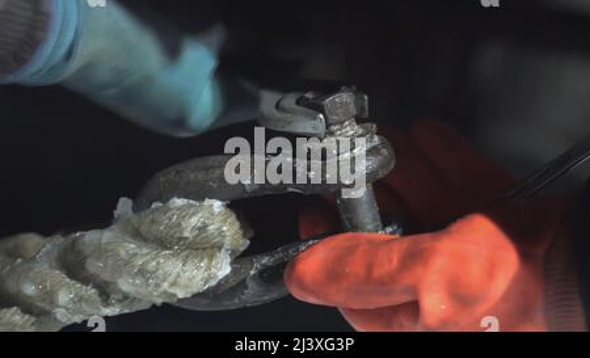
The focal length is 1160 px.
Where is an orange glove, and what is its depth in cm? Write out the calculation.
Pixel: (450, 258)
Edges: (295, 258), (570, 258)
Size in pixels = 570 - 295 = 275 px
Physical size ~ 14.0 cm
Distance = focal length * physical size / size in pixels = 1160 * 14.0 / 275 = 59.1 cm
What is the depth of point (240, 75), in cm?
71.9
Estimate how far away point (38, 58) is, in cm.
60.0
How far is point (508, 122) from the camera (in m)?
0.742
